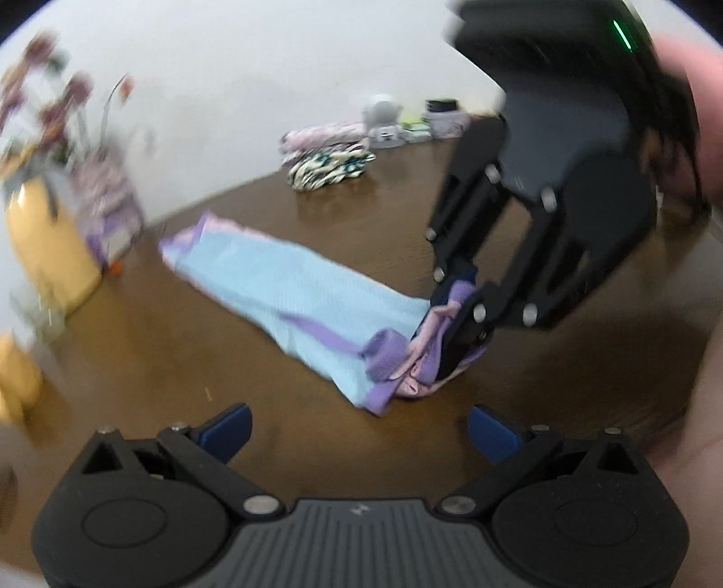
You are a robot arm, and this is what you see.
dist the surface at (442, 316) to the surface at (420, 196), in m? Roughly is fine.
0.31 m
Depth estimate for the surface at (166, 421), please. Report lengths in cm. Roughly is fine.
22 cm
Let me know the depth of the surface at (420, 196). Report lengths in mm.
423 mm
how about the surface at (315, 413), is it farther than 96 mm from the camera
yes
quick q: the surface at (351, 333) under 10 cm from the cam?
no
